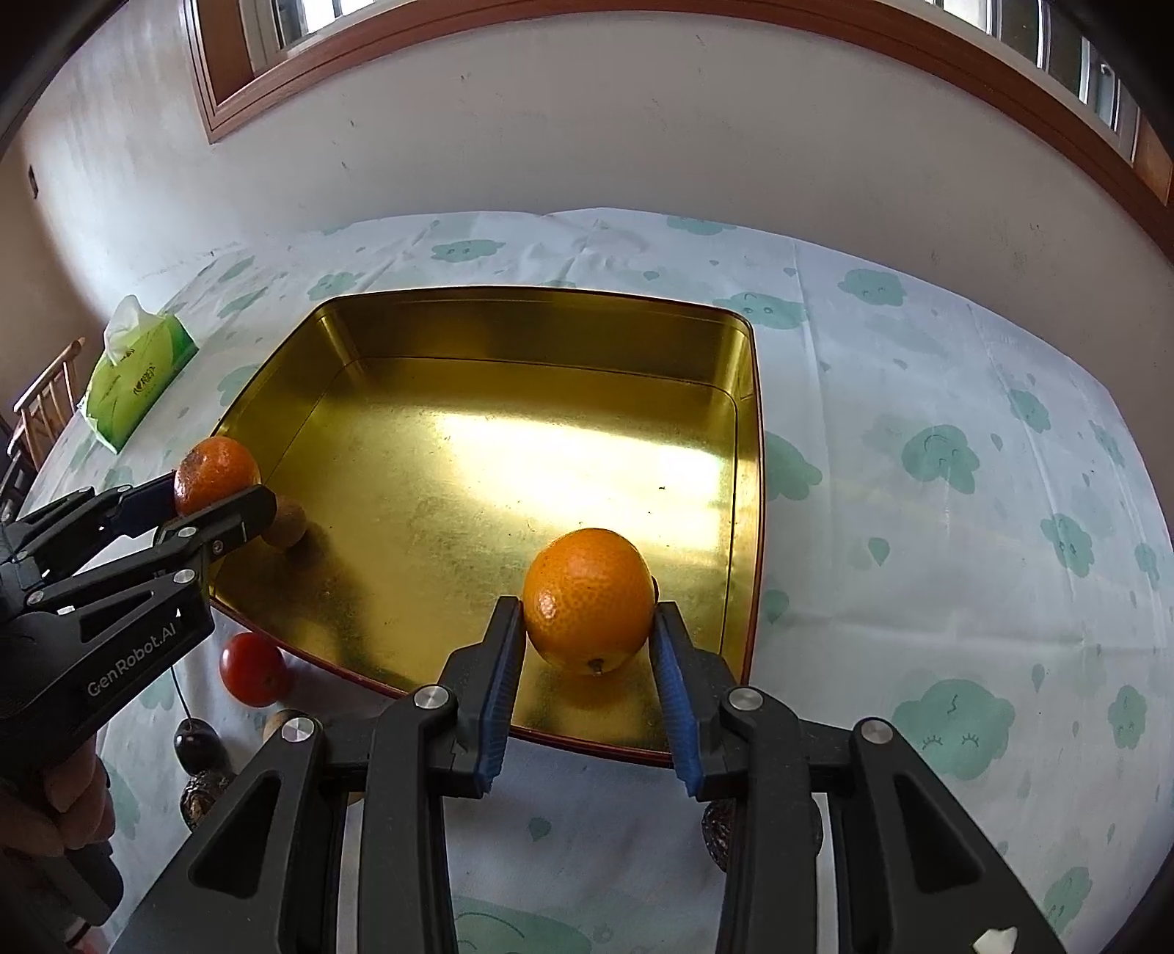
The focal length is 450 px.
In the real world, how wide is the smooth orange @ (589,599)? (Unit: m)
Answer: 0.034 m
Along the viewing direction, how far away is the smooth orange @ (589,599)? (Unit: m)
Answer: 0.104 m
